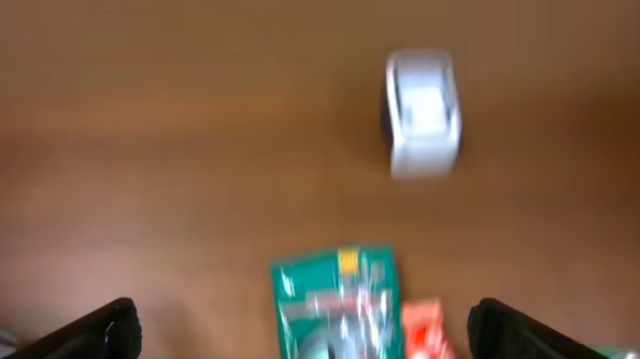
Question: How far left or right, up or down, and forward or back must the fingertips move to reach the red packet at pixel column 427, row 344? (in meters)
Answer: I'd say 0.122 metres to the right, 0.223 metres down and 0.182 metres forward.

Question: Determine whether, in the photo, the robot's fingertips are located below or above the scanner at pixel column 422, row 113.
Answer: The robot's fingertips appear below the scanner at pixel column 422, row 113 in the photo.

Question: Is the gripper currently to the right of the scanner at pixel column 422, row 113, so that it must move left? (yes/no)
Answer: No

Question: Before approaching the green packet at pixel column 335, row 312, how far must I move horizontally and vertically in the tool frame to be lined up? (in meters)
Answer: To center the green packet at pixel column 335, row 312 on the tool axis, the gripper moves 0.028 metres to the right and 0.208 metres down.

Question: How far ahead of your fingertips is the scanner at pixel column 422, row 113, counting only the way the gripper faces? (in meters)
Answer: About 0.388 metres along the axis.

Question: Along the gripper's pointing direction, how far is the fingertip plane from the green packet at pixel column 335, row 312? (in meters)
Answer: 0.212 metres in the pointing direction.

